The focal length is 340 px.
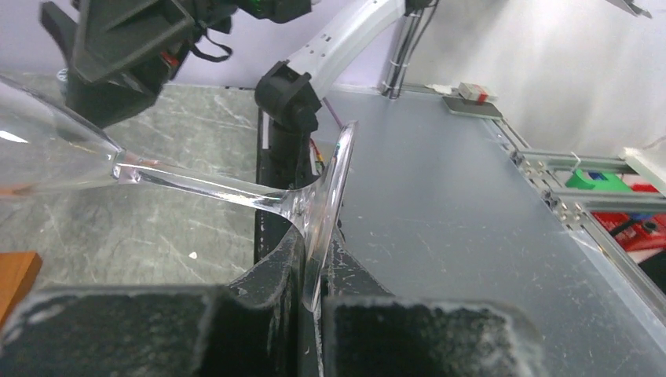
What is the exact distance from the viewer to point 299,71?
0.47 m

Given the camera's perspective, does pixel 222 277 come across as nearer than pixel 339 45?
Yes

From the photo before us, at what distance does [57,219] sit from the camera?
1.360ft

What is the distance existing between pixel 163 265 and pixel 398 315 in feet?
1.38

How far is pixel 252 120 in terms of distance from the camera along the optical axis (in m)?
0.64

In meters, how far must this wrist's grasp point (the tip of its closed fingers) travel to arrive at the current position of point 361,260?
0.31

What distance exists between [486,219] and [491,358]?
0.57m

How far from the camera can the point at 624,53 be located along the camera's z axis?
1112 mm

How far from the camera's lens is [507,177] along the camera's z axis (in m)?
0.65

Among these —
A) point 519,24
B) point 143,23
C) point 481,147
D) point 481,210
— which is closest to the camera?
point 143,23

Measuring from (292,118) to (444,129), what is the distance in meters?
0.41

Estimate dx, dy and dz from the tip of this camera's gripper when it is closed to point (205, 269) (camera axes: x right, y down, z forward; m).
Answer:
(-0.144, 0.075, 0.251)

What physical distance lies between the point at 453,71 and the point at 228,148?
2.492ft

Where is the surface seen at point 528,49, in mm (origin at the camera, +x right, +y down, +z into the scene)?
(599, -428, 1021)

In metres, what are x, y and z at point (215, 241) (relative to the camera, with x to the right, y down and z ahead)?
(-0.148, 0.065, 0.431)

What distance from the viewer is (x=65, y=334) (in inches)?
1.25

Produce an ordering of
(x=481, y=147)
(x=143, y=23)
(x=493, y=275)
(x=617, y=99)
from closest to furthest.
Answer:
(x=143, y=23), (x=493, y=275), (x=481, y=147), (x=617, y=99)

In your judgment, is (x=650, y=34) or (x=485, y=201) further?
(x=650, y=34)

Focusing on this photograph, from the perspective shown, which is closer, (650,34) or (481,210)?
(481,210)

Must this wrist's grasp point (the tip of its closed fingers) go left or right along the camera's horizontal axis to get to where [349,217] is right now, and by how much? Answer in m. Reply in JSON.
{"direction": "right", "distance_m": 0.032}

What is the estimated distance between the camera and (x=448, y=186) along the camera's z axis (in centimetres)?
59.2

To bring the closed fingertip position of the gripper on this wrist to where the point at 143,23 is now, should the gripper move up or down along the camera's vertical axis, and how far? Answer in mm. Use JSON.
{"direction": "up", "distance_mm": 124}

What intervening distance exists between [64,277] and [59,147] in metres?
0.33

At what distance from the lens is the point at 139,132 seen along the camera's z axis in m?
0.57

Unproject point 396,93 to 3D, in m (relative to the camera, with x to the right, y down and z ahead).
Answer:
(0.152, -0.229, 0.800)

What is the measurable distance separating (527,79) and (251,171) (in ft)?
3.29

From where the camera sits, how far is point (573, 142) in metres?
1.35
